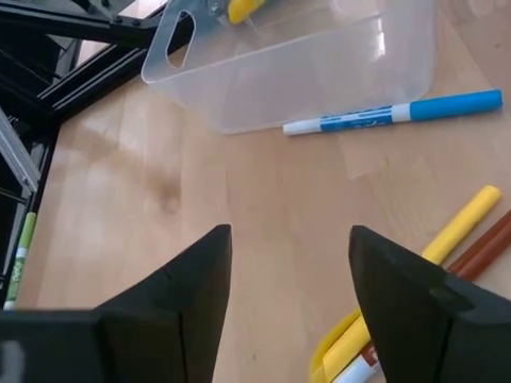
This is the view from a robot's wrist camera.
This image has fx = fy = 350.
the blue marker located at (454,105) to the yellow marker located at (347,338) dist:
14 cm
